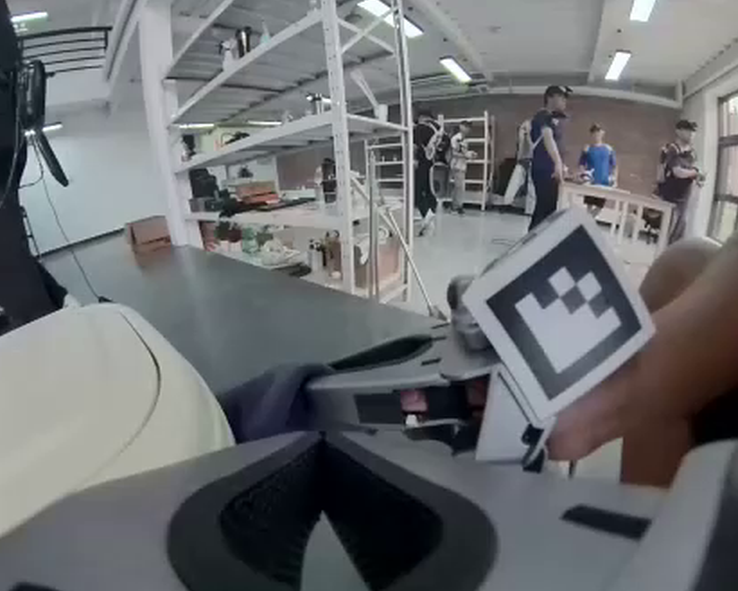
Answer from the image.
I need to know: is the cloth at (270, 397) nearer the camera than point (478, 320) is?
No
